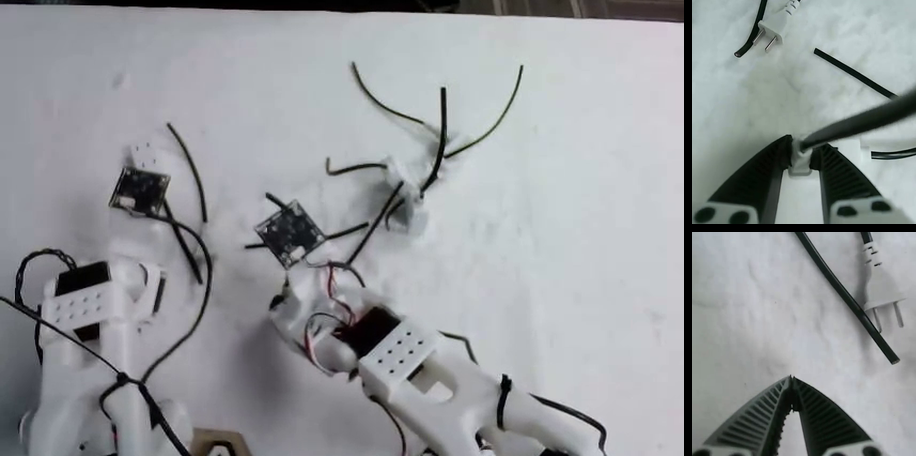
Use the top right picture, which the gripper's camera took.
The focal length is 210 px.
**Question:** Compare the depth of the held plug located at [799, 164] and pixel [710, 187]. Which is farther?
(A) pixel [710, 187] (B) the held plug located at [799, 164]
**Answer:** (A)

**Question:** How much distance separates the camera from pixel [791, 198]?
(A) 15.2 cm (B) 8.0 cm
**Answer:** (A)

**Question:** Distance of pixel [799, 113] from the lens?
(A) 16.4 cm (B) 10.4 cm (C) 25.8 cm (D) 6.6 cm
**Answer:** (A)

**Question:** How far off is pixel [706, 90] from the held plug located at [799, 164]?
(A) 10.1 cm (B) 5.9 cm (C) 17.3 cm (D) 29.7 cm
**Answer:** (A)

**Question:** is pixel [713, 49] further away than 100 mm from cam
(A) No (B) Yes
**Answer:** (B)

